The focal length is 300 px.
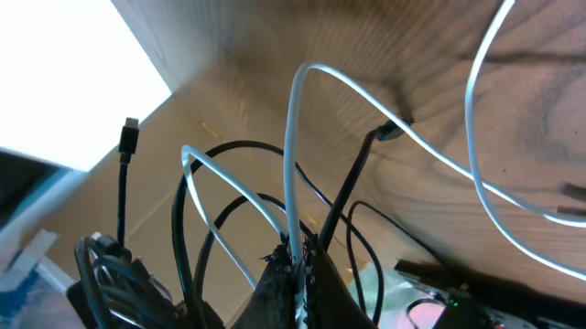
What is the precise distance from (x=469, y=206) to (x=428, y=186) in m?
0.04

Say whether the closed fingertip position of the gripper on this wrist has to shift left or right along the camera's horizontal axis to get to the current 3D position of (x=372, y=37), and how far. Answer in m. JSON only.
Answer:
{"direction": "right", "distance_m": 0.048}

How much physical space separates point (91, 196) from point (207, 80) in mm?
605

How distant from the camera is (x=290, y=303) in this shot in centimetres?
6.5

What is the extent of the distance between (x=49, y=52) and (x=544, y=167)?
73.8 cm

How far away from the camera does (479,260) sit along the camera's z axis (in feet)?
1.02

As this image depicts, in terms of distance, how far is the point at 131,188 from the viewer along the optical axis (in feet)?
2.88

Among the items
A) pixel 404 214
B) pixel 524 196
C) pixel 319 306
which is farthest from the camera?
pixel 404 214

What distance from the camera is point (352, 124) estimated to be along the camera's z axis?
0.27m

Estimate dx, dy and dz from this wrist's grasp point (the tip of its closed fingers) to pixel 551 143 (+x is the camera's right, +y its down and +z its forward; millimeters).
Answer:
(128, -44, 49)

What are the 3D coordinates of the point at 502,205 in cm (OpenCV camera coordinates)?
(15.0, 3.0, 20.9)

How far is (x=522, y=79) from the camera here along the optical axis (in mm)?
130

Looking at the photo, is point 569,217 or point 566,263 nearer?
point 569,217

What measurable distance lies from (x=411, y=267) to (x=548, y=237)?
35.1 cm

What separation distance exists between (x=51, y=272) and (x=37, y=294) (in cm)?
6.1

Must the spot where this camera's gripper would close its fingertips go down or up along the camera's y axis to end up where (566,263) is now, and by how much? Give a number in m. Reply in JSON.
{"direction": "down", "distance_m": 0.037}

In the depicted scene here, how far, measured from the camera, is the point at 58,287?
79.7 centimetres

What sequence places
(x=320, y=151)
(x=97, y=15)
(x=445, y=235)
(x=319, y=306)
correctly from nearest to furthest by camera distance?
(x=319, y=306)
(x=445, y=235)
(x=320, y=151)
(x=97, y=15)

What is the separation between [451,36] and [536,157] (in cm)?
8.2

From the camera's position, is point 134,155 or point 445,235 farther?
point 134,155

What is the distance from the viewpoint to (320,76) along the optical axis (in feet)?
0.81

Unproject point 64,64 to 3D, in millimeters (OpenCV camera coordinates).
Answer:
(-453, -198, 589)

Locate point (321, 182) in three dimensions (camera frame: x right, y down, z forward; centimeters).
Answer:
(5.4, 3.3, 51.3)

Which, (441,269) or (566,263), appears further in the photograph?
(441,269)

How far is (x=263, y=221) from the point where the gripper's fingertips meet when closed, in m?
0.82

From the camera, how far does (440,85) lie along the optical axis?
0.16 metres

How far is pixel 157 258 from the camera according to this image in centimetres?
84.9
